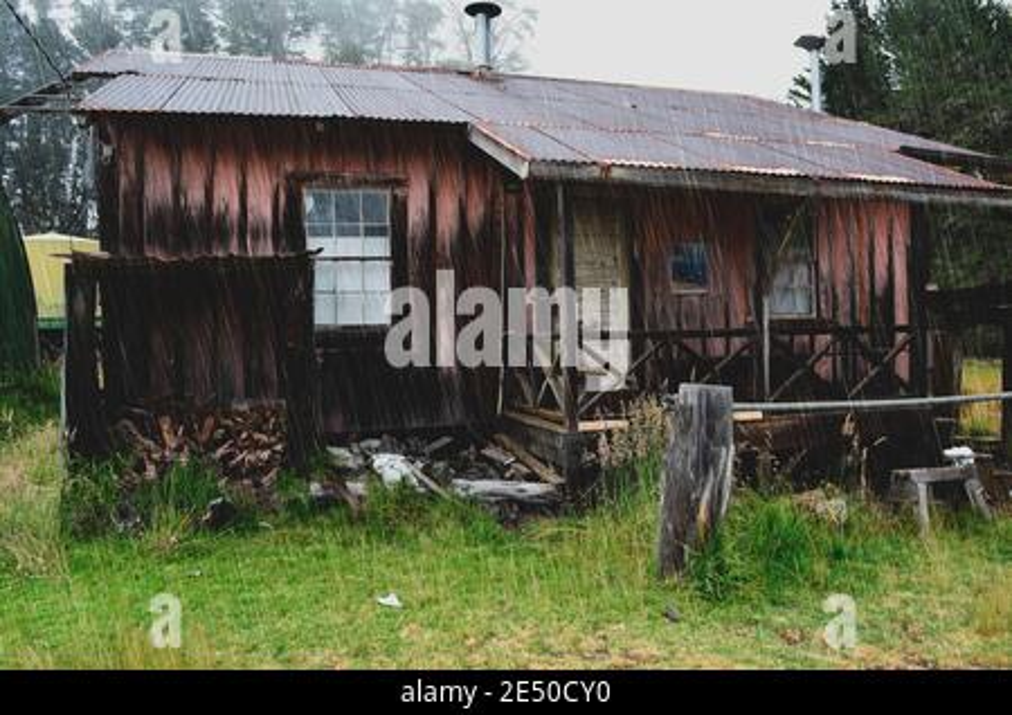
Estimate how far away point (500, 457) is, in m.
9.03
